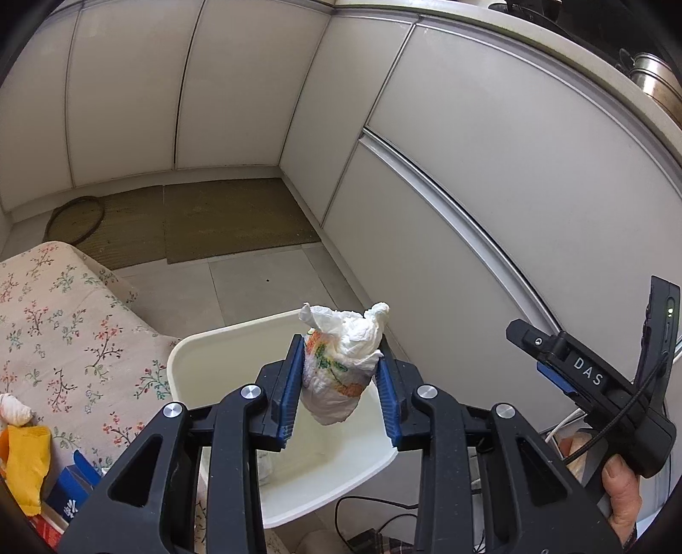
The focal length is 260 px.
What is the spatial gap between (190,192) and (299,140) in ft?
1.407

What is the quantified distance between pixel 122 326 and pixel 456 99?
61.2 cm

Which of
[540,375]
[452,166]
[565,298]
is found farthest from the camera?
[452,166]

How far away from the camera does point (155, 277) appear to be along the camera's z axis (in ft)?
1.835

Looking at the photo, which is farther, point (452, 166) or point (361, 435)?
point (452, 166)

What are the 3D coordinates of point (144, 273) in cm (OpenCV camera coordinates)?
(-51.6, -1.3, 54.9)

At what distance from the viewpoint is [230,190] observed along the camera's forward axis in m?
0.886

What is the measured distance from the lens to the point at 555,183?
0.265 metres

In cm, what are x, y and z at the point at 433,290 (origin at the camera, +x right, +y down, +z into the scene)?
(18.0, 2.2, 49.0)

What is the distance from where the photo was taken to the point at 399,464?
48.6 centimetres

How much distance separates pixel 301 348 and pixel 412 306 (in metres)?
0.460

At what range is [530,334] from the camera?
0.149m

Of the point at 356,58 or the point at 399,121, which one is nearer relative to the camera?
the point at 399,121

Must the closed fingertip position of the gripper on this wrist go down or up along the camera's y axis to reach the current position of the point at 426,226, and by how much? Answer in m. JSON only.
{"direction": "up", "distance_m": 0.136}

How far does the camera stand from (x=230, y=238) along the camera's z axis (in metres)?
0.738

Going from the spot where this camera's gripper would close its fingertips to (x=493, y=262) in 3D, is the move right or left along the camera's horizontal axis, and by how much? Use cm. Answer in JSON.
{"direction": "right", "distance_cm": 25.0}

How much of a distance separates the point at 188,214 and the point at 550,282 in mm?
944

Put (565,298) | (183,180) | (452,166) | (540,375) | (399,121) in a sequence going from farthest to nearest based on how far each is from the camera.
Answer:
(183,180) > (399,121) > (452,166) > (540,375) > (565,298)

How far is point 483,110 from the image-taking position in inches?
12.73

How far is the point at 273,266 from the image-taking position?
2.406 ft

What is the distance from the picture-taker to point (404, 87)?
1.421 ft

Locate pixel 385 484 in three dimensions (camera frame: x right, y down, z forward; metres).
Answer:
(0.100, 0.456, 0.446)

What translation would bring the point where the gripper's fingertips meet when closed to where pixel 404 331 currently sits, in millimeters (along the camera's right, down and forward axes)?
(143, 84, 443)

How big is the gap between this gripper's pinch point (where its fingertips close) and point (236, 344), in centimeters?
21.9

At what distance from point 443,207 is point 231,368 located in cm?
43.1

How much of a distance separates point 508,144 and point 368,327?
391 millimetres
